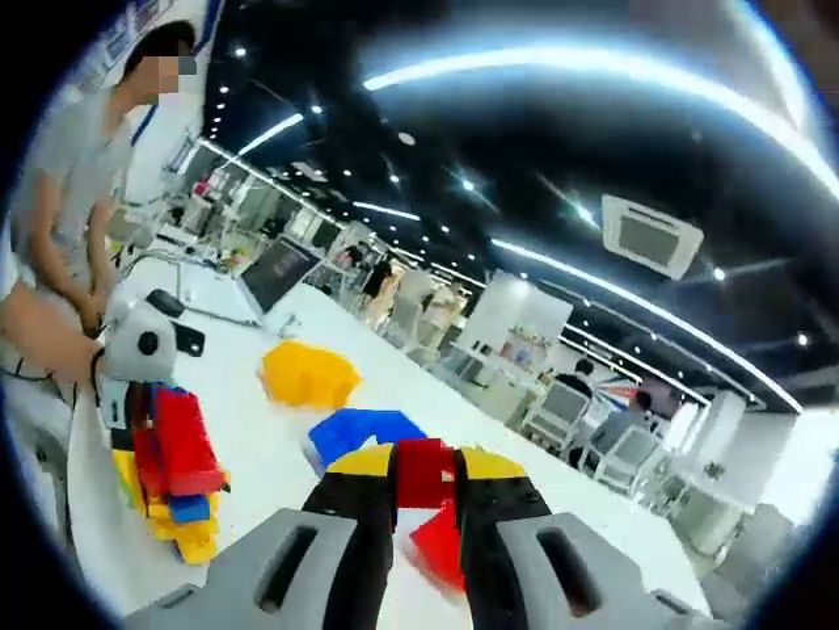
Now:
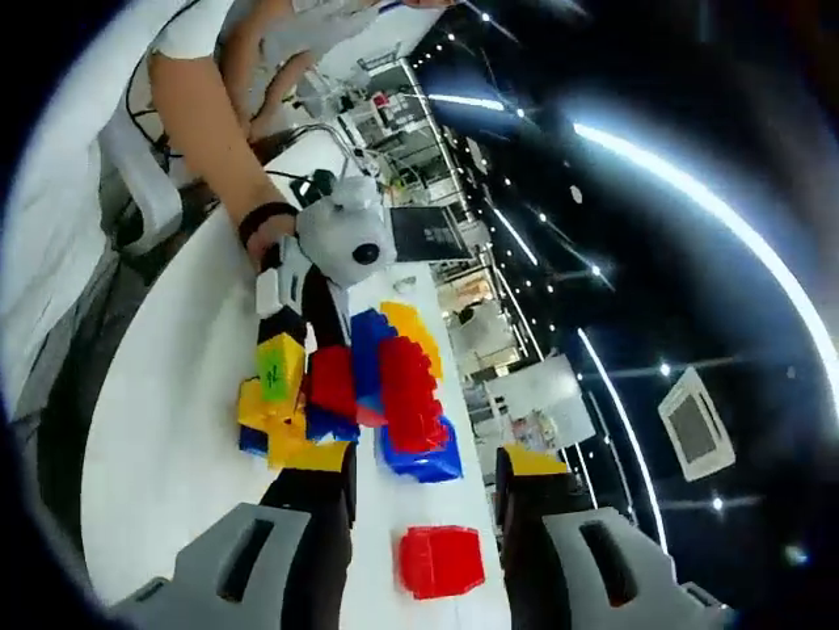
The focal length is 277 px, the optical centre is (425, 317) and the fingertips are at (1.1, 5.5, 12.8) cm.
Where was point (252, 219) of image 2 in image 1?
[92, 379]
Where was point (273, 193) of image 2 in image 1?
[94, 347]
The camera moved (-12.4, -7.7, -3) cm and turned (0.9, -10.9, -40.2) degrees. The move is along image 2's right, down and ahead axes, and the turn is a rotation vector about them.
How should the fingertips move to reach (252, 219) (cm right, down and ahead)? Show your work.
Match in image 1: (92, 379)
Lens distortion: too large to triangulate
Estimated depth: about 21.9 cm
Right of the camera: about -16.9 cm
Down from the camera: about -9.5 cm
Offset = (right, down, depth) - fingertips = (-16.9, -9.5, 21.9) - (1.1, 5.5, 12.8) = (-18.0, -15.0, 9.1) cm
If I closed now, would that point be between the fingertips? no
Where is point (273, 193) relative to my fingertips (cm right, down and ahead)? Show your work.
Match in image 1: (94, 347)
Lens distortion: too large to triangulate
Estimated depth: about 23.3 cm
Right of the camera: about -15.7 cm
Down from the camera: about -12.8 cm
Offset = (right, down, depth) - fingertips = (-15.7, -12.8, 23.3) - (1.1, 5.5, 12.8) = (-16.8, -18.3, 10.5) cm
If I closed now, would that point be between the fingertips? no
